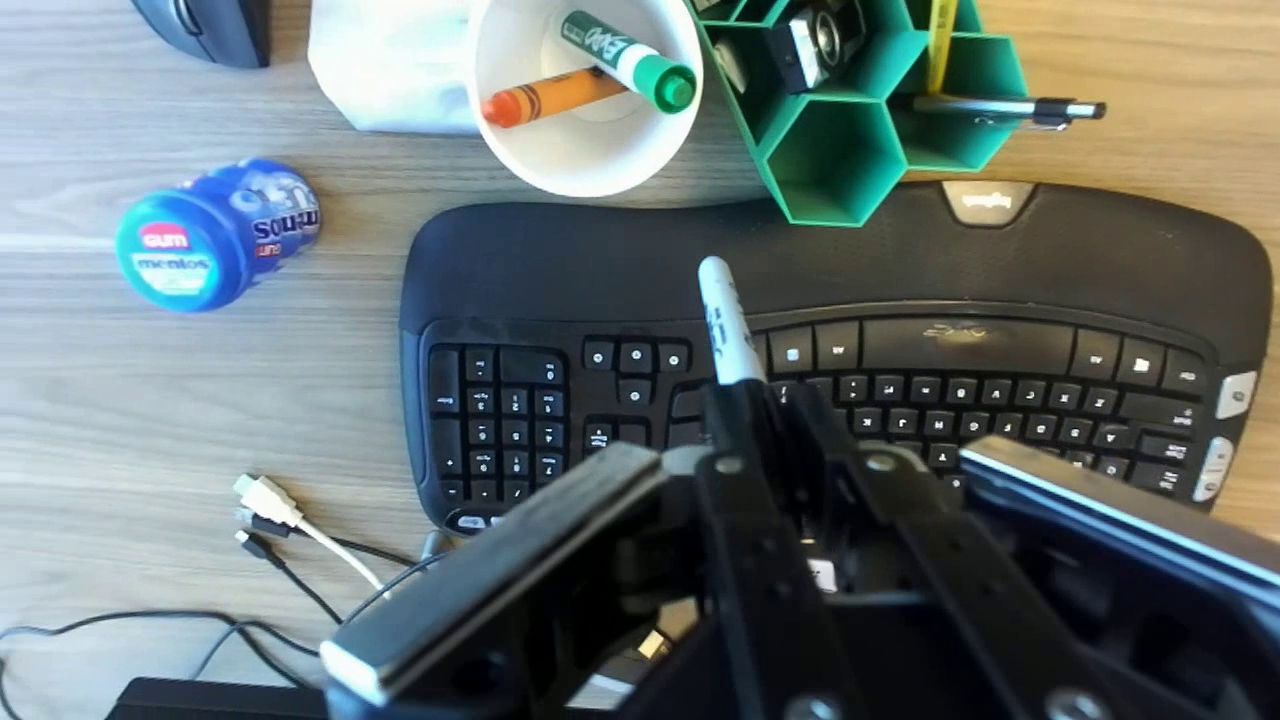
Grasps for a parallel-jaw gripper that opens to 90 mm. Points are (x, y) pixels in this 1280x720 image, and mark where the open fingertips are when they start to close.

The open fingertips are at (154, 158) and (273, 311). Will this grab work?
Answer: Yes

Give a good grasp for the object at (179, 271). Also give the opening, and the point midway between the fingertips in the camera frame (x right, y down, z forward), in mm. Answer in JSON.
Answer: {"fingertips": [[159, 163], [260, 311]], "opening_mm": 77, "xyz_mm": [-200, -56, 344]}

